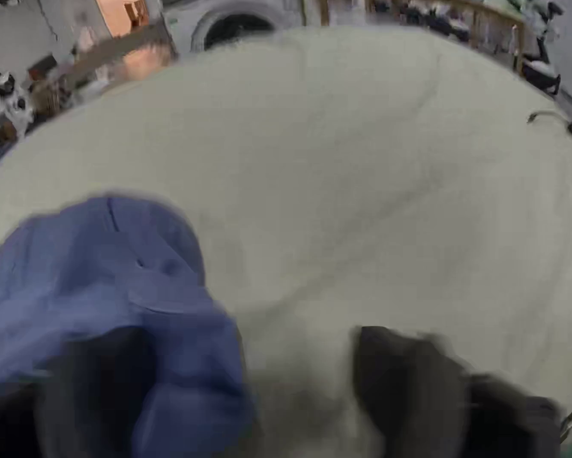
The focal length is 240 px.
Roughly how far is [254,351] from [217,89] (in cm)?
33.6

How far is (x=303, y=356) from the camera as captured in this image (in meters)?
0.111

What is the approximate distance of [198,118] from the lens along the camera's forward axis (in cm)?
25.9

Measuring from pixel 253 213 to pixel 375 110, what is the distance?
168mm

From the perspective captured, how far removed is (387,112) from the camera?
217 mm

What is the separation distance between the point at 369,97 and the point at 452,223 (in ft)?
0.564

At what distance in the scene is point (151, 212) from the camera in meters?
0.223

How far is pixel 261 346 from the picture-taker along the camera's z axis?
0.379 ft

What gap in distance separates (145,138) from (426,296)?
324mm

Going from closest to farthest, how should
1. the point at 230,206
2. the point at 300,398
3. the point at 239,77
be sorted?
the point at 300,398, the point at 230,206, the point at 239,77

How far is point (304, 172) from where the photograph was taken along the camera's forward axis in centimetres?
18.2

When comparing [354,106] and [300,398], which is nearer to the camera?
[300,398]

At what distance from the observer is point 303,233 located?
15.2 centimetres

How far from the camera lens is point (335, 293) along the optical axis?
0.419 ft

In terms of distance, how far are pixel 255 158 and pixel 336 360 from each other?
162mm

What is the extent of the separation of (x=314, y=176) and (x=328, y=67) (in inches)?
9.04

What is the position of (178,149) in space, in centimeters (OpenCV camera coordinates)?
(-10.9, -8.3, 22.6)

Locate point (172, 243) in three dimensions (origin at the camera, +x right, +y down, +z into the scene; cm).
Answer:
(-10.3, 1.4, 20.6)

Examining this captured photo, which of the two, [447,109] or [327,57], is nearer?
[447,109]

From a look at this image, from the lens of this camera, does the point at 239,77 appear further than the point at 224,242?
Yes

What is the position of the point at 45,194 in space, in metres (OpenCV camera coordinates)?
(-0.356, -0.049, 0.238)

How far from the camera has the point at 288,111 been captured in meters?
0.236

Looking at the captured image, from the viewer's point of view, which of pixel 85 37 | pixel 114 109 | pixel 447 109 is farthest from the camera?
pixel 85 37
